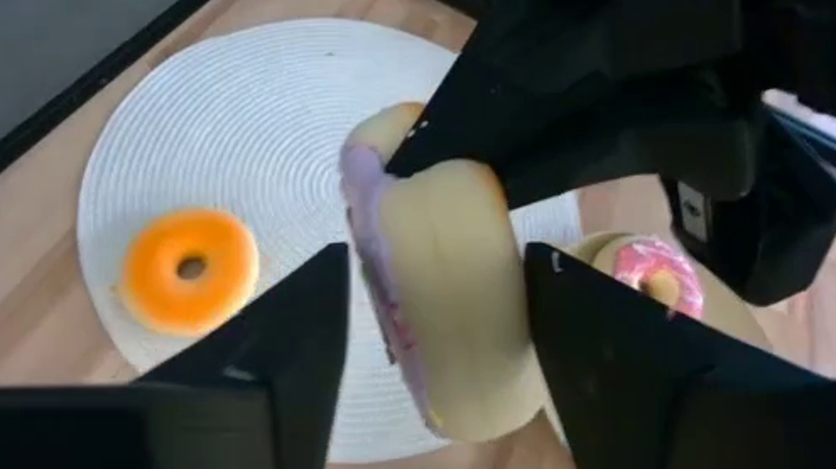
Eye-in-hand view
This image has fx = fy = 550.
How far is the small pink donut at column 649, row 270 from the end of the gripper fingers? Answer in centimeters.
33.6 centimeters
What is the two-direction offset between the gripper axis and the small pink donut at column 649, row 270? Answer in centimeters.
Right: 17.1 centimeters, down: 14.4 centimeters
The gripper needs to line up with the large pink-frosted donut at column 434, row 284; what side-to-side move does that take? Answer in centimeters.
Left: 0.3 centimeters
